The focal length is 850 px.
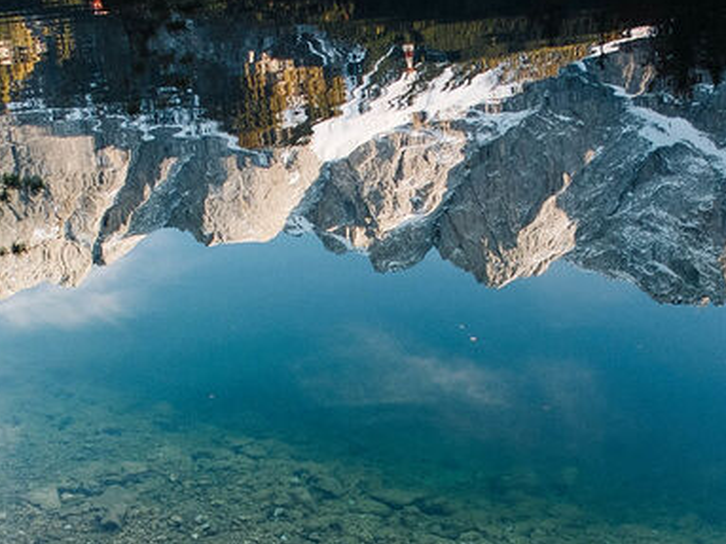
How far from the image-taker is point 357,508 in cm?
1056

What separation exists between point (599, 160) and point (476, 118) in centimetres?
480

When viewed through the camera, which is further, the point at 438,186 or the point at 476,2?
the point at 476,2

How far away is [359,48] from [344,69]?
253 cm

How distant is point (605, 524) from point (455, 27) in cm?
2554

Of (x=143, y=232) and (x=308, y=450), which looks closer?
(x=308, y=450)

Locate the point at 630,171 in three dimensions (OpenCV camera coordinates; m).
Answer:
(6.80, -2.57, 21.04)

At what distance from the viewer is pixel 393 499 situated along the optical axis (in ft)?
35.3

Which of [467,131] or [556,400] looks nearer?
[556,400]

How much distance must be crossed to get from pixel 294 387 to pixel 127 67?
801 inches

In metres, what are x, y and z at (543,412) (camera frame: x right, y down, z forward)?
(2.75, 2.15, 12.74)

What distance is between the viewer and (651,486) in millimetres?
10843

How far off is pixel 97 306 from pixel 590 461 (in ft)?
35.9

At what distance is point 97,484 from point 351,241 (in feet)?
33.6

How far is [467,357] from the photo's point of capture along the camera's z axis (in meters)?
14.6

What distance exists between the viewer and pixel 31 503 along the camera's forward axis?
11.0m

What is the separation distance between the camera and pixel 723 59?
2301cm

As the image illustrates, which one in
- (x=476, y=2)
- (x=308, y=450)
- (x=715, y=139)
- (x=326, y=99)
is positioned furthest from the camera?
(x=476, y=2)

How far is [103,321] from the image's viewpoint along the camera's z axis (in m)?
17.3

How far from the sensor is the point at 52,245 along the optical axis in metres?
21.8

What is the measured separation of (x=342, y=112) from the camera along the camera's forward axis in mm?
26428

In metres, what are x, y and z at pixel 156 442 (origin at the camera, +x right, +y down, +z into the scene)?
(-2.89, 2.41, 12.42)

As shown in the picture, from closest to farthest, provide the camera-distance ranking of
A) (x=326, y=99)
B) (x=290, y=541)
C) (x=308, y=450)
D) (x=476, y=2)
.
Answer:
(x=290, y=541) < (x=308, y=450) < (x=326, y=99) < (x=476, y=2)
